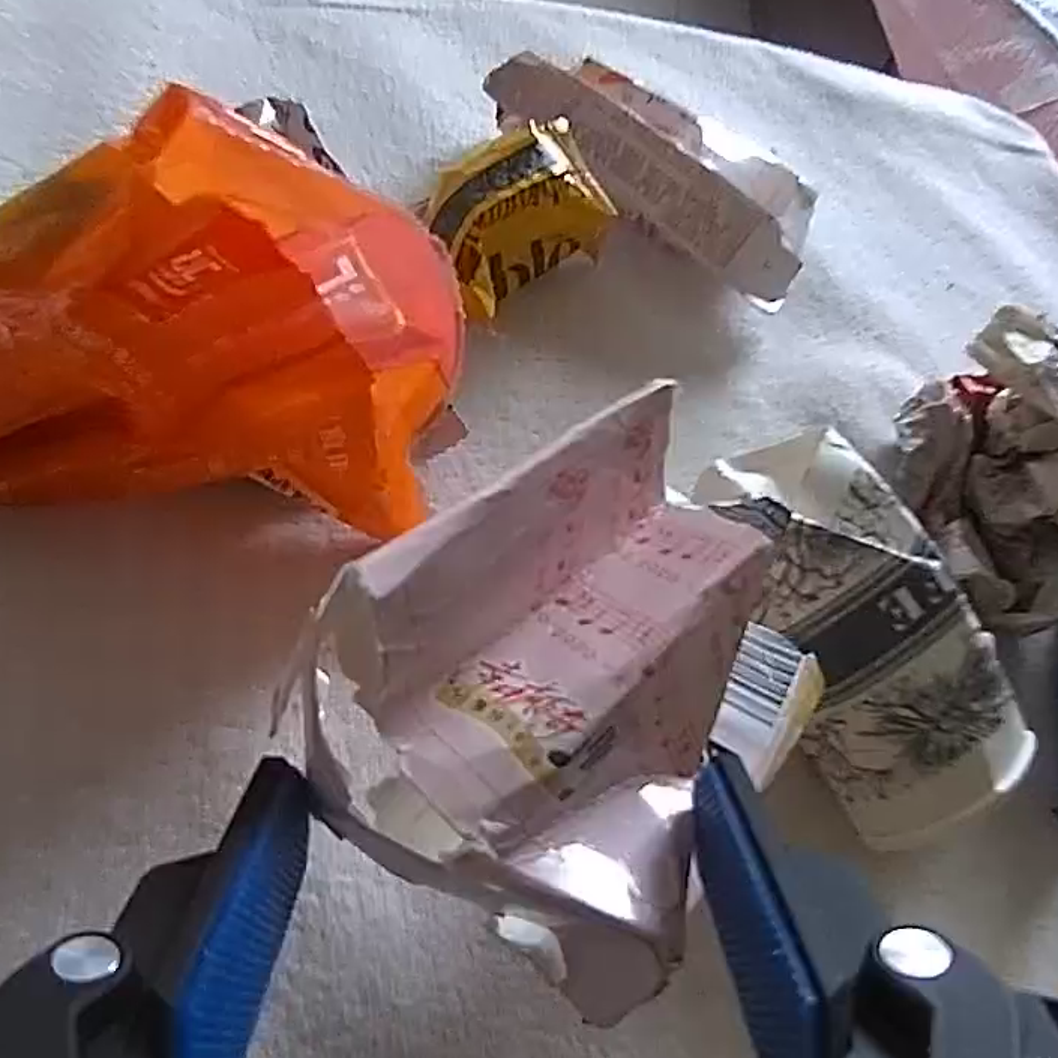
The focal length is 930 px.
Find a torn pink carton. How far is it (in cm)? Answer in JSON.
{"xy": [542, 686], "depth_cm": 11.5}
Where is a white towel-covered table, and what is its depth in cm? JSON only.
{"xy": [30, 686], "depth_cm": 16.3}
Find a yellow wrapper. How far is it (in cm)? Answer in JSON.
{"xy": [518, 227], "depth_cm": 22.1}
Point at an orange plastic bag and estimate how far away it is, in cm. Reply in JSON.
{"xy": [164, 341], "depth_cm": 15.3}
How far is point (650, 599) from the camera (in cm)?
12.4
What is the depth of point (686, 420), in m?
0.241
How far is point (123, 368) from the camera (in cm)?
15.3
